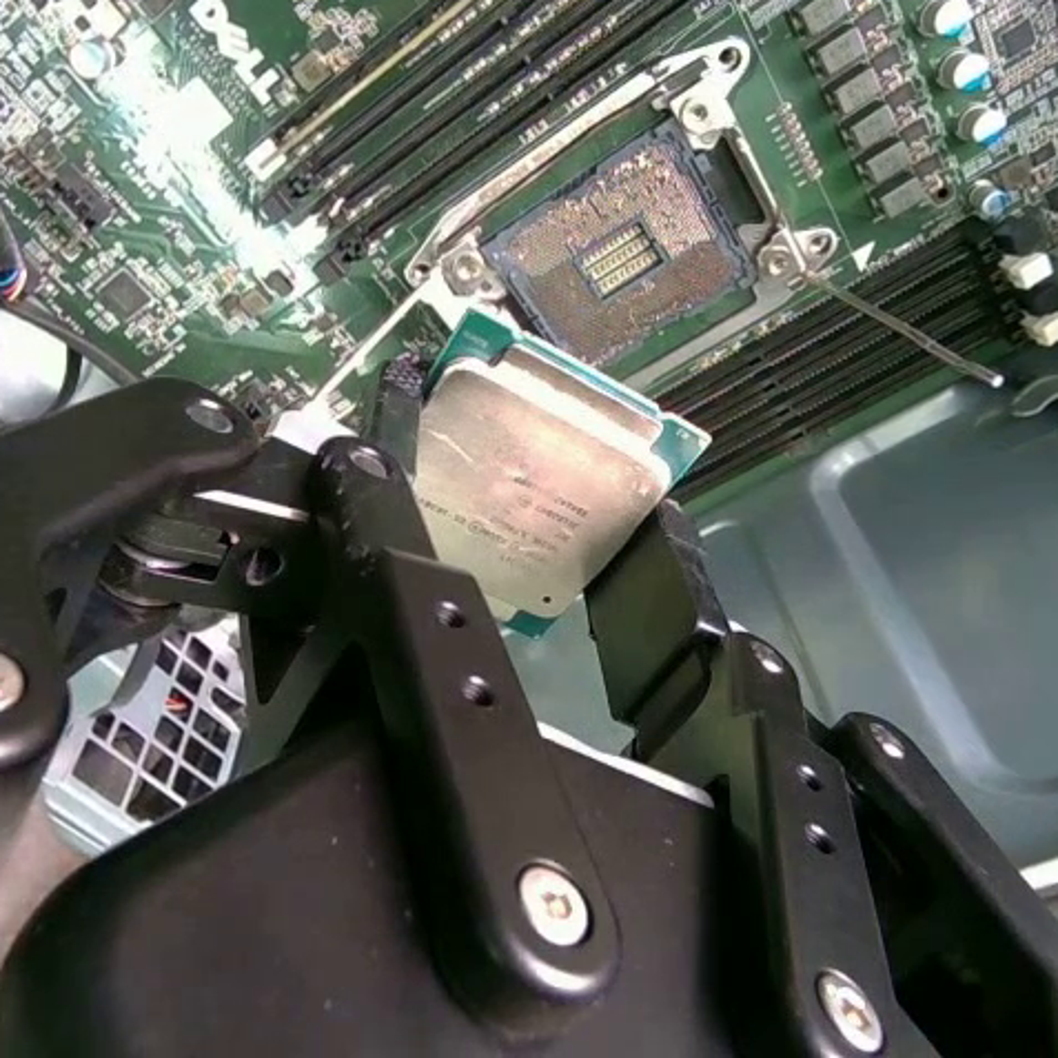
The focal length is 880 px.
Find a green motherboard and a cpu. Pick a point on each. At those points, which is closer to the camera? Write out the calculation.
Green motherboard: at (156, 125), depth ≈ 22.5 cm
Cpu: at (535, 495), depth ≈ 15.1 cm
Compare the depths: 15.1 < 22.5
Answer: cpu
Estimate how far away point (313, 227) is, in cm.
22.3
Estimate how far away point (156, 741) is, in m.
0.30
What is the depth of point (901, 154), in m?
0.22
